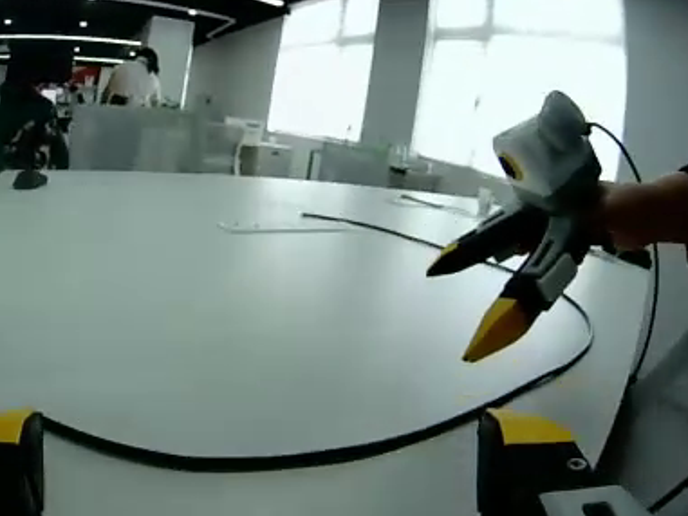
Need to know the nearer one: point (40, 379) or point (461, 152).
point (40, 379)

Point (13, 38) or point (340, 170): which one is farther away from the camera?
point (13, 38)

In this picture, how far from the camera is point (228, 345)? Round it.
12 inches

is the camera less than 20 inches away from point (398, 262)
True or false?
false

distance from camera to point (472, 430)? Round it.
10 inches

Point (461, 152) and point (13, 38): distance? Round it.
274 inches

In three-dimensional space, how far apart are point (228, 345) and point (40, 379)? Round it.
6 inches

